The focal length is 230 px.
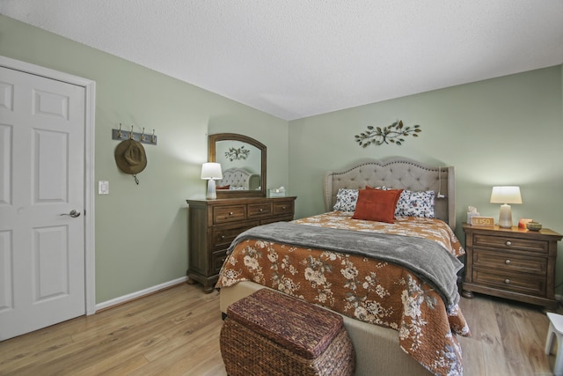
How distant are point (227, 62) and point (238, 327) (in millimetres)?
2374

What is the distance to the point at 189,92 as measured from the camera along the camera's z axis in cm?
290

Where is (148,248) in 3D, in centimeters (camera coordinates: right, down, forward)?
(-145, 66, 255)

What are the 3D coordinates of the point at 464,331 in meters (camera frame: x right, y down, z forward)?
(1.11, 0.87, 1.43)

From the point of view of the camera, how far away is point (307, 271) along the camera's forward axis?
5.33ft

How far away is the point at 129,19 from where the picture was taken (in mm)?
1828

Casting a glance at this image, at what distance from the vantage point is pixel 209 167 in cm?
289

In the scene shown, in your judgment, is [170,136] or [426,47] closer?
[426,47]

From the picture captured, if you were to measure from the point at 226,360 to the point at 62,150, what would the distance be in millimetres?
2142

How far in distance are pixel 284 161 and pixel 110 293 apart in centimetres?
315

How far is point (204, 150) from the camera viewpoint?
3074mm

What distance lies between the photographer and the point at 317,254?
1.61m

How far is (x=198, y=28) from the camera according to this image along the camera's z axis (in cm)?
191

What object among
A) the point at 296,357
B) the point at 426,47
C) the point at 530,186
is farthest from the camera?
the point at 530,186

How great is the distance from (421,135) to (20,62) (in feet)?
13.6

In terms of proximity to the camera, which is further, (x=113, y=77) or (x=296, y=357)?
(x=113, y=77)

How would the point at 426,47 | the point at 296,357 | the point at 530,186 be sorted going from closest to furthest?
the point at 296,357, the point at 426,47, the point at 530,186

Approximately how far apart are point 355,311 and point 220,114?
113 inches

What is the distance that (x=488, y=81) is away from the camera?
9.10 feet

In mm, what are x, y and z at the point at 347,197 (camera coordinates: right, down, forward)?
(953, 141, 3416)

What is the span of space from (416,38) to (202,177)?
8.46 feet

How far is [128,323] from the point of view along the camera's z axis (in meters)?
2.00

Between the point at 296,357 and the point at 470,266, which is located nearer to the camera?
the point at 296,357
